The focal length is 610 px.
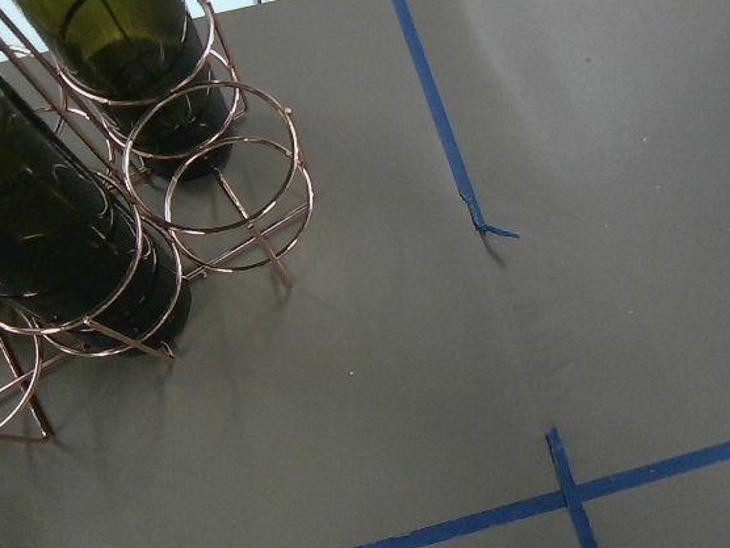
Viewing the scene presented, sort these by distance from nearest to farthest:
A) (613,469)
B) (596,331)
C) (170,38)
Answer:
1. (170,38)
2. (613,469)
3. (596,331)

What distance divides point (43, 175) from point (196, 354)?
17.6 cm

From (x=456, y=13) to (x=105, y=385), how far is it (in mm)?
363

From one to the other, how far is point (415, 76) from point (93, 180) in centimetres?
25.6

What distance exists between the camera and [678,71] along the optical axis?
0.443 metres

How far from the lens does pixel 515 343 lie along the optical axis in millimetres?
384

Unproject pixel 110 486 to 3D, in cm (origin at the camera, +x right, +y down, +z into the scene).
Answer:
(-15.1, 12.7, 36.5)

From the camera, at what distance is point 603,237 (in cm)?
40.5

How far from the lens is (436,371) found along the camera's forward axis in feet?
1.248

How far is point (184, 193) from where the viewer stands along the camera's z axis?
1.394 feet

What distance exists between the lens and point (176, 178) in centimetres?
36.7

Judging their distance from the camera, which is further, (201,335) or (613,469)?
(201,335)

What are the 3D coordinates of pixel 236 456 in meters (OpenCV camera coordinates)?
(-0.077, 0.110, 0.368)

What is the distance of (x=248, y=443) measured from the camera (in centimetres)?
37.0

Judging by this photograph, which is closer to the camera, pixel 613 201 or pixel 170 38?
pixel 170 38

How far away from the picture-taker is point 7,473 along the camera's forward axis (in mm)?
369

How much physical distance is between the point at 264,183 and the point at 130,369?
151 millimetres

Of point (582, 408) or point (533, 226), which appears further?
point (533, 226)

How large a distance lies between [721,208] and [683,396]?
133mm

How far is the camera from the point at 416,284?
0.398m

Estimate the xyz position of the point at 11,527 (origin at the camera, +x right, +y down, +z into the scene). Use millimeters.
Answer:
(-208, 149, 359)

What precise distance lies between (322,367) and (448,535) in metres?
0.123

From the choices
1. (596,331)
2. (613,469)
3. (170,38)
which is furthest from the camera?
(596,331)
